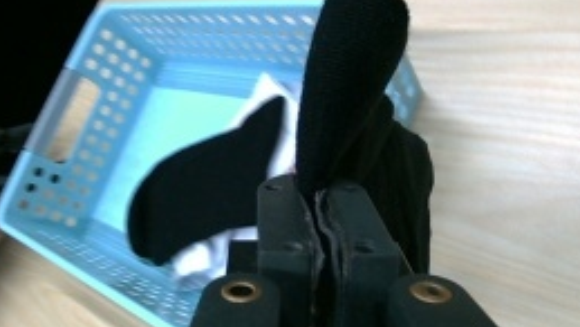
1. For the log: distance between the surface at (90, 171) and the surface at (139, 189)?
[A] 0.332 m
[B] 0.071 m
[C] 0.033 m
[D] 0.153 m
[B]
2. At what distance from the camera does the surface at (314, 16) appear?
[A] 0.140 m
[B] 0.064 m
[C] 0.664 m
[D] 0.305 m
[D]
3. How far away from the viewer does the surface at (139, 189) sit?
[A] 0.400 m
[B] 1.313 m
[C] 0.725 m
[A]
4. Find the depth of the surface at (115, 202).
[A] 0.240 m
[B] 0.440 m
[B]
